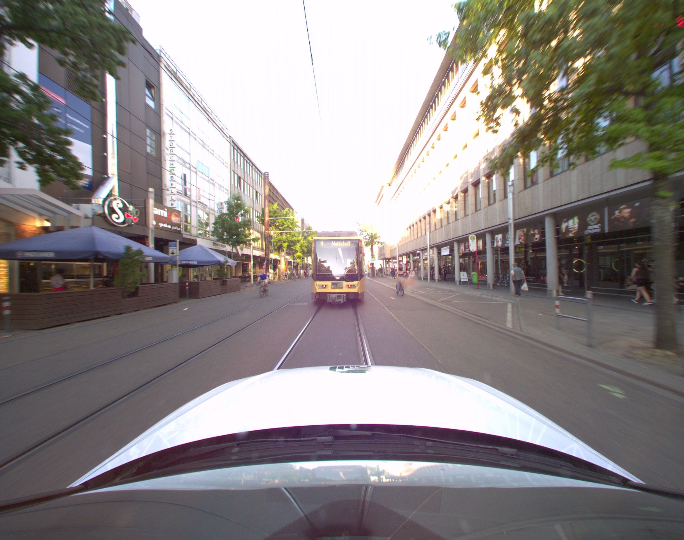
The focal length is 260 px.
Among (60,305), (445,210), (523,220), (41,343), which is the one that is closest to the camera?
(41,343)

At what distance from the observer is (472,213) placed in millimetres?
18555

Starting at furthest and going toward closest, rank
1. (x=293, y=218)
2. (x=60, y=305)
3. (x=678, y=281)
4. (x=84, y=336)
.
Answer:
(x=293, y=218) > (x=678, y=281) > (x=60, y=305) > (x=84, y=336)

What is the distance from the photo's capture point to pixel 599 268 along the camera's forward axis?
12.9 m

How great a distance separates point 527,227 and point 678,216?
8584mm

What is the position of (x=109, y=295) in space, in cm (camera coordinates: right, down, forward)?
(-837, 93, 901)

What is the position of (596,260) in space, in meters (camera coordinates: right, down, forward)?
(12.69, -0.38, 13.02)

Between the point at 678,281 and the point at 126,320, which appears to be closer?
the point at 126,320

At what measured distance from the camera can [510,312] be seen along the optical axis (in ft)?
29.3

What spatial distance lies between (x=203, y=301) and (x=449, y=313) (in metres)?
12.1

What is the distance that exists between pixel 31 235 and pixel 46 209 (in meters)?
1.42

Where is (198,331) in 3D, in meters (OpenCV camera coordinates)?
(-3.95, 1.66, 6.82)

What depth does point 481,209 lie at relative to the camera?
57.0ft

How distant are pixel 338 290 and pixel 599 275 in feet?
44.1

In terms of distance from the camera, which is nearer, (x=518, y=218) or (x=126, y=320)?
(x=126, y=320)

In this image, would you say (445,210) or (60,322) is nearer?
(60,322)

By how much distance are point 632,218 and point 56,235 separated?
75.7ft

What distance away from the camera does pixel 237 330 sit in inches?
271

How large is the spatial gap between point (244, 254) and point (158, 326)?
23.3m

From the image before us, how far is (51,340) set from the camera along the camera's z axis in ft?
20.0

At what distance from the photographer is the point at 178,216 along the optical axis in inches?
672

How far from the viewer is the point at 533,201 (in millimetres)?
12491

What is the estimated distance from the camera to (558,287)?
1254cm
